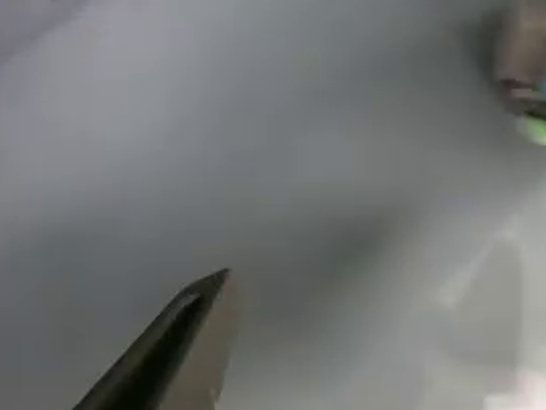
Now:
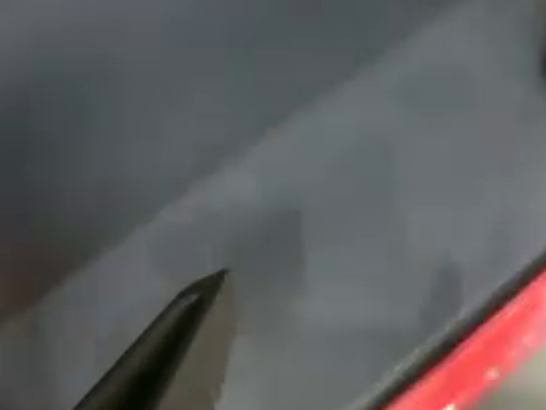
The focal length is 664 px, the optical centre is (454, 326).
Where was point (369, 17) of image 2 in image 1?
[382, 233]
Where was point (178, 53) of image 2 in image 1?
[67, 329]
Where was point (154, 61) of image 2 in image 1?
[25, 349]
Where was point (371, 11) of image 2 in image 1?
[385, 222]
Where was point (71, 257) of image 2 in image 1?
out of view
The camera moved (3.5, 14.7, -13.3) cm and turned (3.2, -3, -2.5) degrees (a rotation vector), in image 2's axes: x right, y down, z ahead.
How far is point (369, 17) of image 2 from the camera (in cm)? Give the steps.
In image 1: (382, 233)
Lens distortion: small
With the camera's turn undone = (382, 233) rotated by (-3.2, 3, 2.5) degrees = (421, 269)
Disparity in y = 269 - 17 = 252 px
Pixels from centre = 269 - 326 = -57 px
Depth = (focal length × move down - pixels from centre × move ahead) / disparity = (664 × 14.7 - (-57) × (-13.3)) / 252 = (9760.8 - 758.1) / 252 = 9002.7 / 252 = 35.7 cm
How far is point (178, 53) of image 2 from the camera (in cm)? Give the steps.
In image 1: (67, 329)
Lens distortion: too large to triangulate
Depth ≈ 33.6 cm
